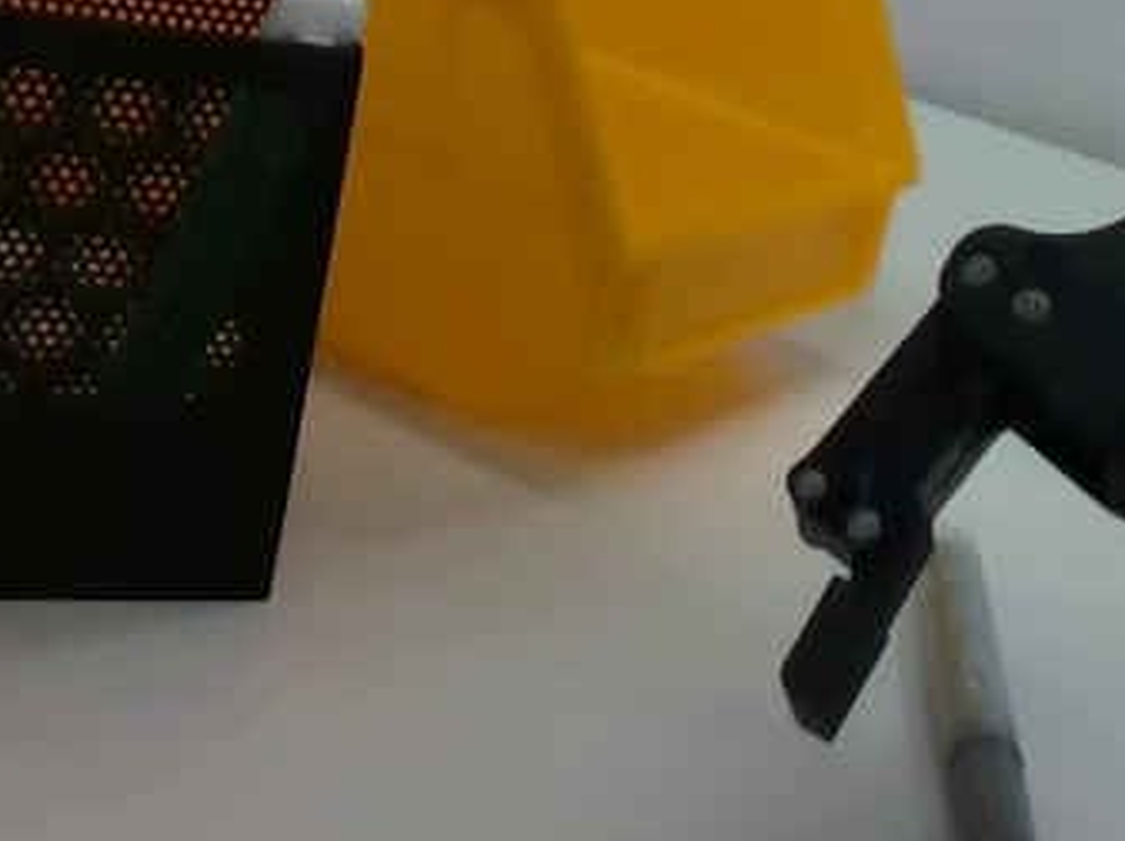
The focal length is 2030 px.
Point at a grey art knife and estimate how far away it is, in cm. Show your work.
Pixel: (969, 725)
Edge pixels: (931, 726), (1009, 710)
Apparent size = √((1009 - 931)² + (726 - 710)²) = 80 px
True size ≈ 1.5 cm
Distance = focal length · true size / apparent size = 2030 · 1.5 / 80 = 38.1 cm
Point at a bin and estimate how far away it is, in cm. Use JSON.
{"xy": [539, 118], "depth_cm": 44.0}
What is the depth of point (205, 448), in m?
0.366
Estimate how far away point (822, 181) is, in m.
0.516
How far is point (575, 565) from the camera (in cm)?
42.4
